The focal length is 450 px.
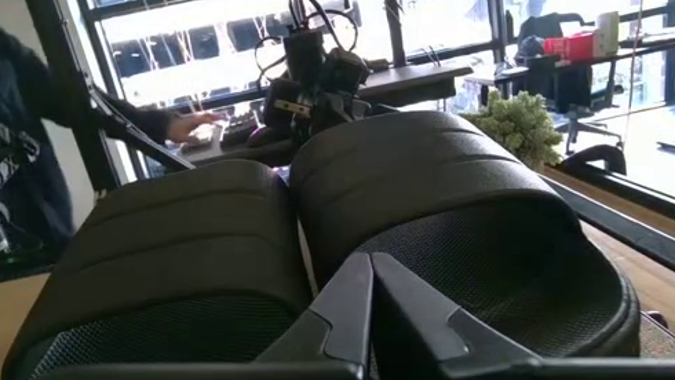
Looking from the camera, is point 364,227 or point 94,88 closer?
point 364,227

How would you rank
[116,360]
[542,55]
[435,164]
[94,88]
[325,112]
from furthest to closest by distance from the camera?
[542,55], [94,88], [325,112], [435,164], [116,360]

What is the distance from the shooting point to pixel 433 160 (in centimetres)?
16.1

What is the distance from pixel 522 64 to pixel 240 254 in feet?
9.187

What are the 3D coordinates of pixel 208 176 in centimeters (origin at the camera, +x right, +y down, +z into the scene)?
(-5.1, -0.5, 17.4)

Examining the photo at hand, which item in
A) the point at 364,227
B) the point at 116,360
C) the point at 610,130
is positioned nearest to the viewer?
the point at 116,360

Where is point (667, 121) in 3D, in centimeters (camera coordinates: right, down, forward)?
(261.5, -54.1, 353.7)

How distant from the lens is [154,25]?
131.98 inches

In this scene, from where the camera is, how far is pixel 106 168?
28.79 inches

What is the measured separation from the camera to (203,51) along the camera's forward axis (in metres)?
3.397

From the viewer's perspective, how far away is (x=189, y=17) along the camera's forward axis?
3333mm

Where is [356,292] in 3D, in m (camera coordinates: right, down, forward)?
(0.003, 0.019, 0.081)

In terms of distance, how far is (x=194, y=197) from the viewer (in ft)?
0.529

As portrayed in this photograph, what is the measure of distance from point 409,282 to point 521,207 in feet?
0.260

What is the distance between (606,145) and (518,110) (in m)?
0.185

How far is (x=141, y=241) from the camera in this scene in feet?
0.463

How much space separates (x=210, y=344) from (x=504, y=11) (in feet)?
13.623

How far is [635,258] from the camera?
0.448m

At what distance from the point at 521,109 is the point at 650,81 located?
143.84 inches

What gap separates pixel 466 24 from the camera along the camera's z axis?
376.4cm

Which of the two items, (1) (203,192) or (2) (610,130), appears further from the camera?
(2) (610,130)

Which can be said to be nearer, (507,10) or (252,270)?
(252,270)
